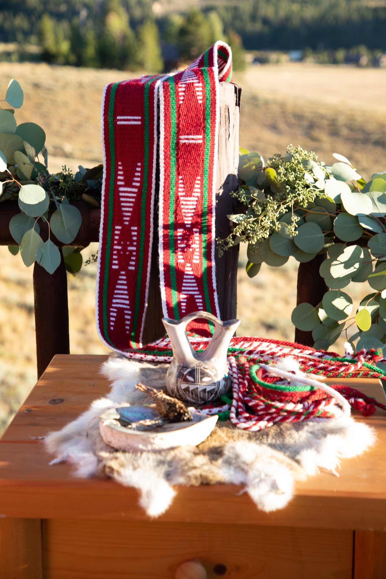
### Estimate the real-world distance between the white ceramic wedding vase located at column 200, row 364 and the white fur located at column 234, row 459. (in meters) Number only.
0.150

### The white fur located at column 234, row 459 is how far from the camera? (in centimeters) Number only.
101.4

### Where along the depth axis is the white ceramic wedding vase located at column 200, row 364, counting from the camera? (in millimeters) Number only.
1106

